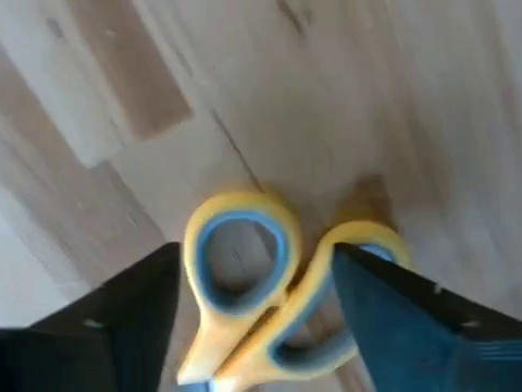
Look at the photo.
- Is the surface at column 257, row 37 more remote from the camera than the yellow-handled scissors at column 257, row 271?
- Nope
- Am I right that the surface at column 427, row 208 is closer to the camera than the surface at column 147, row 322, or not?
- Nope
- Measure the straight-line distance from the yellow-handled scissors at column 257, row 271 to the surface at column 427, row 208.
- About 6.0 centimeters
